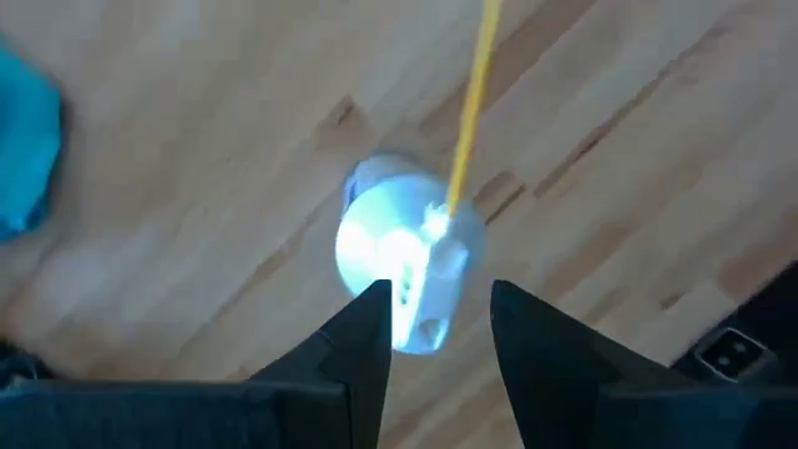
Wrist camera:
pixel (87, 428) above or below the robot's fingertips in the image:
Below
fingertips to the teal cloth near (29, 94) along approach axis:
0.197 meters
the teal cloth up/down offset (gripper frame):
Up 0.048 meters
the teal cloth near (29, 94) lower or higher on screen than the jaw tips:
Higher
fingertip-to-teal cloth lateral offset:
Left 0.272 meters
